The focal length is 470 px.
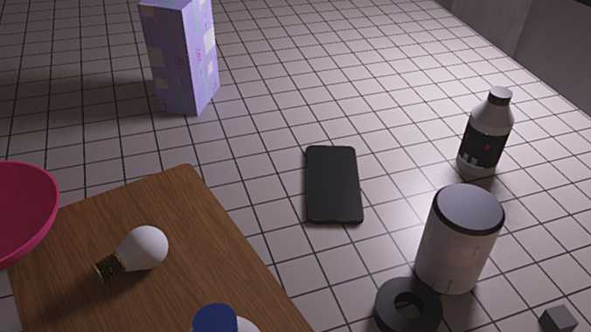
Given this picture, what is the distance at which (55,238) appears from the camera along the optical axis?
57.6 cm

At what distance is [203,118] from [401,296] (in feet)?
1.41

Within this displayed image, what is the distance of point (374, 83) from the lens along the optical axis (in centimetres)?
86.0

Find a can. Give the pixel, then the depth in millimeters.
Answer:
(458,238), 456 millimeters

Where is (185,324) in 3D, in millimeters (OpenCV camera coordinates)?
(-113, 164, 490)

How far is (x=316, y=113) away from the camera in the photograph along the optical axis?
78.4cm

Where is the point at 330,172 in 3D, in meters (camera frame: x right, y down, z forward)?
(0.049, 0.009, 0.660)

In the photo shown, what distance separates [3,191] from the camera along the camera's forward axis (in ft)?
1.99

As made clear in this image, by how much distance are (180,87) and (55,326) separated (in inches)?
15.13

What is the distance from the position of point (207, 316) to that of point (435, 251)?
0.862 feet

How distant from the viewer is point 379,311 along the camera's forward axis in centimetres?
48.1

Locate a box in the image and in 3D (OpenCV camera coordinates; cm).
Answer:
(180, 45), at (-16.4, -17.2, 69.1)

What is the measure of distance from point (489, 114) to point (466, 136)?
5.0 cm

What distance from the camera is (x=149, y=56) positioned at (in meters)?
0.72

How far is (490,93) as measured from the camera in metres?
0.61

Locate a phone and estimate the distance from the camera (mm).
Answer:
(333, 186), 639 mm

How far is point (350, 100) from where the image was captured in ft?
2.67
